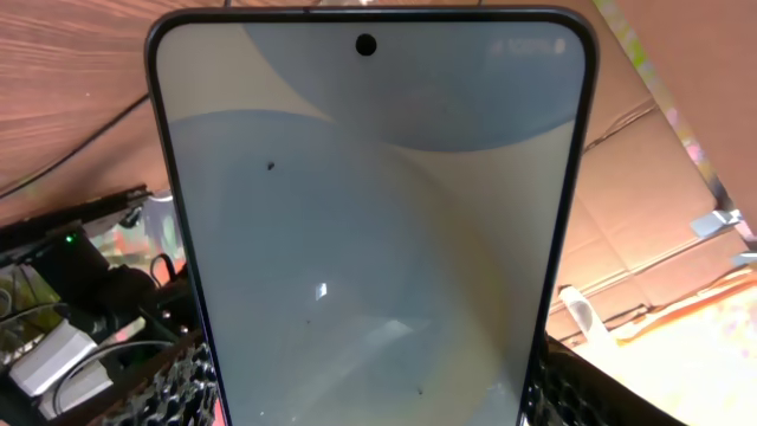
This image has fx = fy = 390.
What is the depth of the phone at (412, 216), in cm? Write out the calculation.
True size ≈ 7.7 cm
Edge pixels: (179, 216), (567, 216)
Size in pixels = 567 - 179 = 388 px
Depth = focal length * true size / size in pixels = 390 * 7.7 / 388 = 7.7 cm
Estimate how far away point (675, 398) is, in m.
0.941
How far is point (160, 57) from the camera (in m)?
0.066
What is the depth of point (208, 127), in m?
0.071
